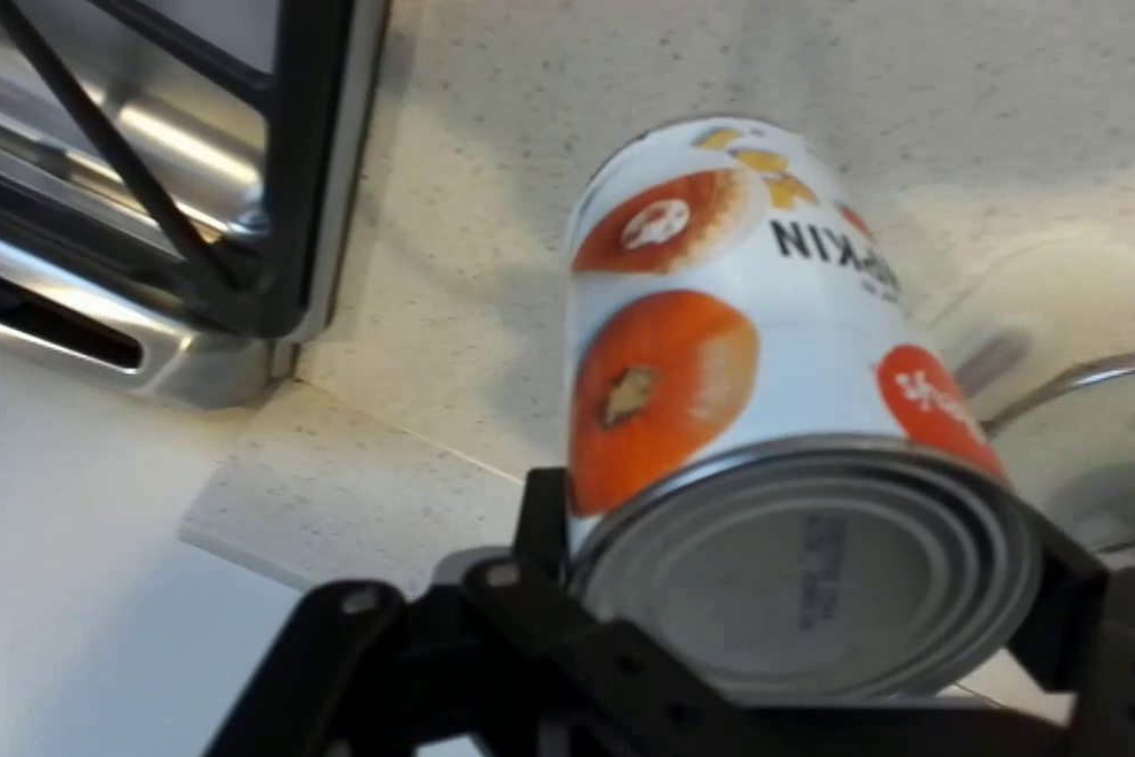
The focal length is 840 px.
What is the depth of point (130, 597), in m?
0.376
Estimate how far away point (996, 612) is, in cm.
13.5
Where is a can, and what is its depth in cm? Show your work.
Position in the image: (802, 535)
Edge pixels: (569, 537), (921, 338)
Span in the image = √((921 - 569)² + (537 - 338)²) = 404 px
True span ≈ 6.4 cm
Distance = focal length · true span / span in the image = 840 · 6.4 / 404 = 13.3 cm
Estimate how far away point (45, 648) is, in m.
0.355
